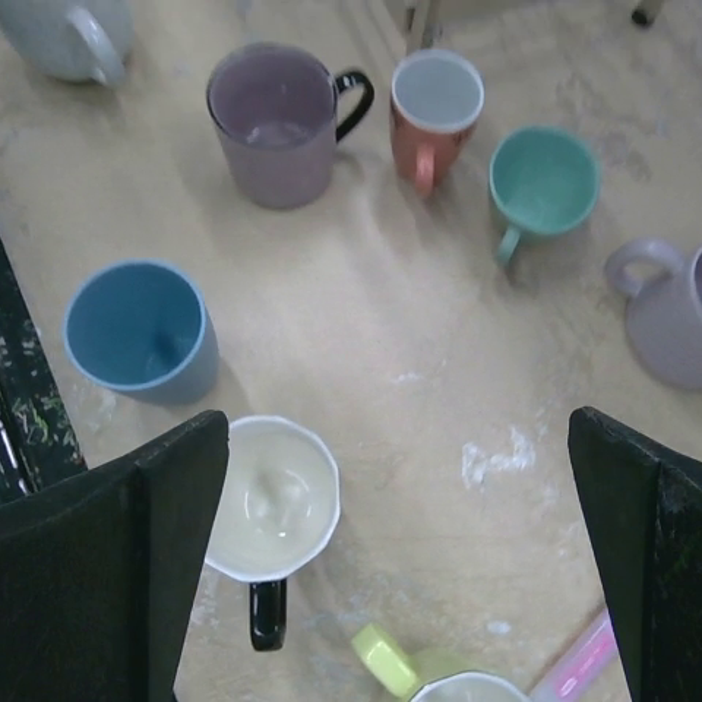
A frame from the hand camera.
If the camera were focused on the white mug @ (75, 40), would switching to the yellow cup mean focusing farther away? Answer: no
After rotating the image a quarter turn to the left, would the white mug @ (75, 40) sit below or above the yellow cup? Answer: below
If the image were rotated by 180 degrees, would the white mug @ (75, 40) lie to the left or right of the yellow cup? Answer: right
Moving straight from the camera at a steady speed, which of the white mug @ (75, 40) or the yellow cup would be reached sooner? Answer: the yellow cup
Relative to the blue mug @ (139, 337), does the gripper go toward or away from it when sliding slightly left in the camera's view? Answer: toward
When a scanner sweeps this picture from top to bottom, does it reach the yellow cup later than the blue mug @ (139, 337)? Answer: yes
